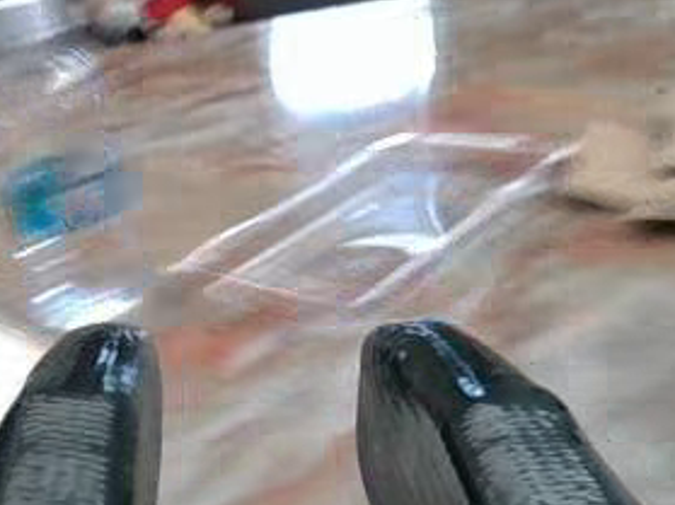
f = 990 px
If I'm looking through this camera, how far away is pixel (x=480, y=245)?
[A] 20.2 cm
[B] 44.0 cm
B
Estimate the distance between the camera and pixel (x=122, y=259).
[A] 31.9 cm
[B] 105.4 cm
[C] 70.7 cm
[D] 47.5 cm
D
Say whether pixel (x=44, y=501) sits closer to the lens than pixel (x=30, y=332) does.
[A] No
[B] Yes
B
